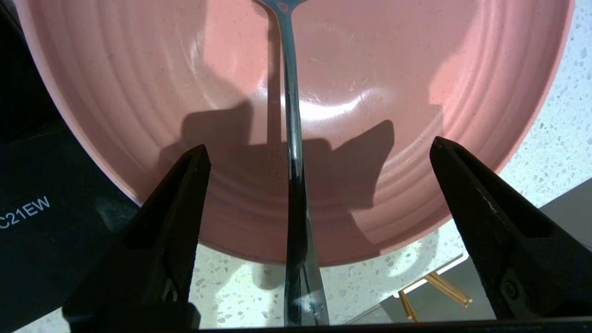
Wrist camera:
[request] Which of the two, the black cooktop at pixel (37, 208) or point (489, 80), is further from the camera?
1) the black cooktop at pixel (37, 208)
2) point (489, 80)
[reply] 2
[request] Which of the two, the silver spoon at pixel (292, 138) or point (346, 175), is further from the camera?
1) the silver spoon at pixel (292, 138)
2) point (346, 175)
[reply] 2
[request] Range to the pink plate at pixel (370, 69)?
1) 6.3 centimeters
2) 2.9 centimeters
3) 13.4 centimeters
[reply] 3
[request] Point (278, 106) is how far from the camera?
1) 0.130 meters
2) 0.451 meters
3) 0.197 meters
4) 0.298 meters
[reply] 1
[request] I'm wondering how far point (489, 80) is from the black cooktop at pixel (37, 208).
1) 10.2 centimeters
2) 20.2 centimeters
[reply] 2
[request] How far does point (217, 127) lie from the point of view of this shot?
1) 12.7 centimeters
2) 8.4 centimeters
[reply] 1
